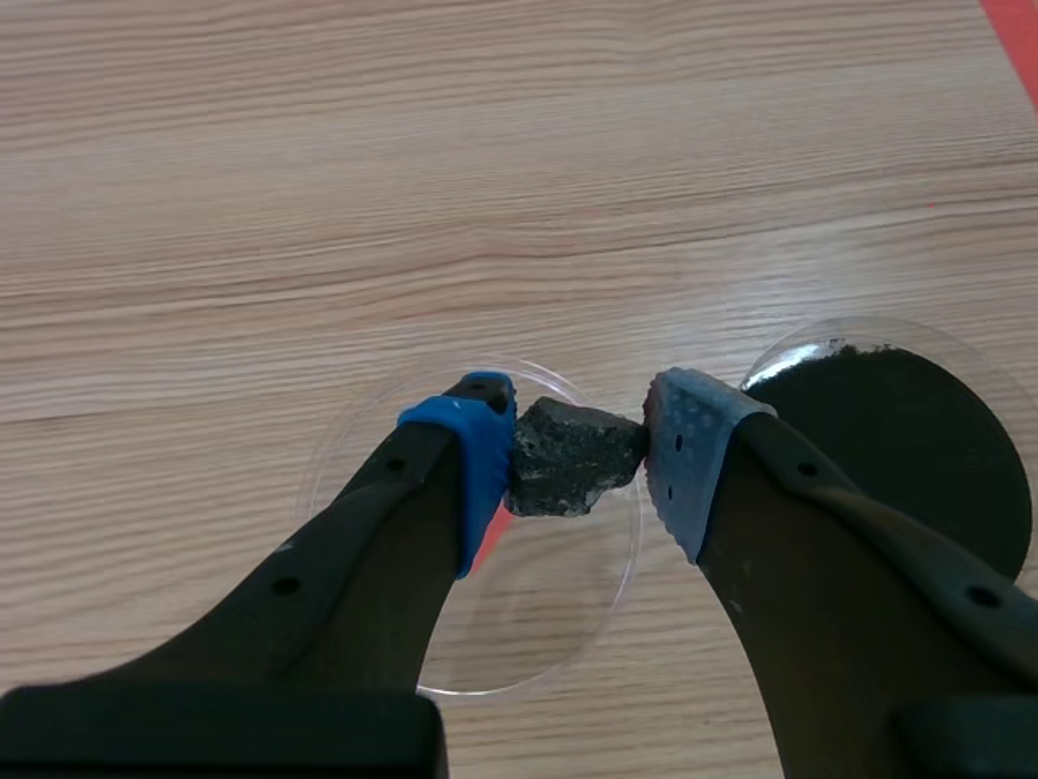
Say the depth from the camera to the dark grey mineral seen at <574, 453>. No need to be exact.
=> Roughly 6 in
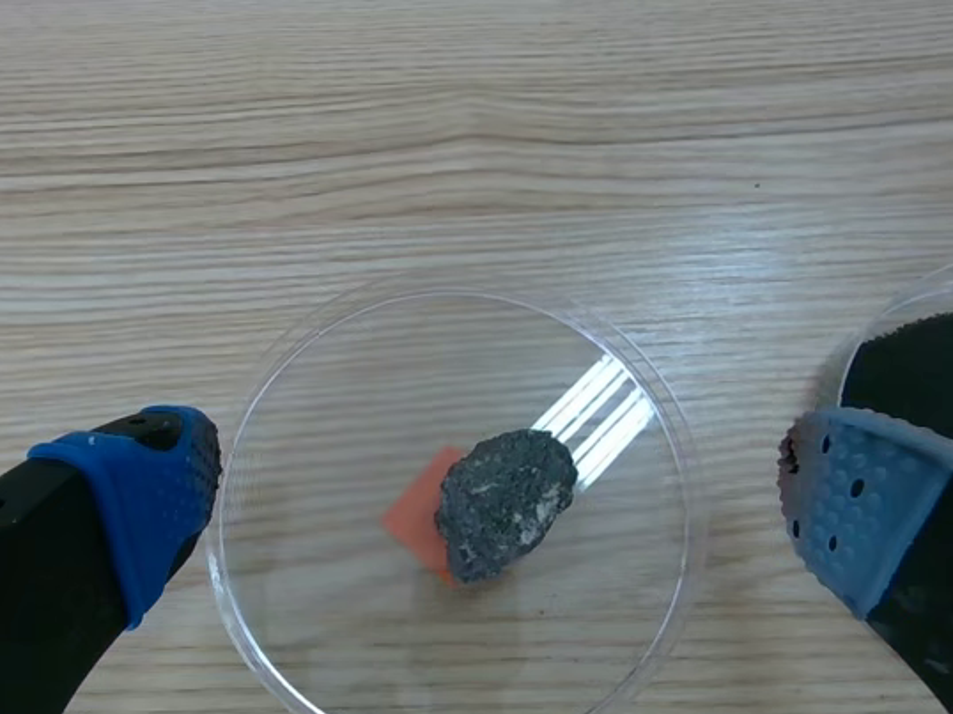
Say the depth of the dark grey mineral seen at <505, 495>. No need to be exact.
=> Roughly 5 in
